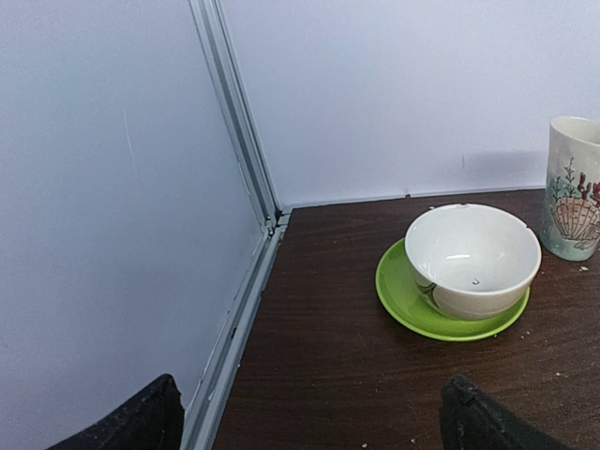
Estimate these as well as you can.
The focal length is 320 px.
the shell-print mug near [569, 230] from gripper fingertips	12 inches
the green saucer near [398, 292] from gripper fingertips	8 inches
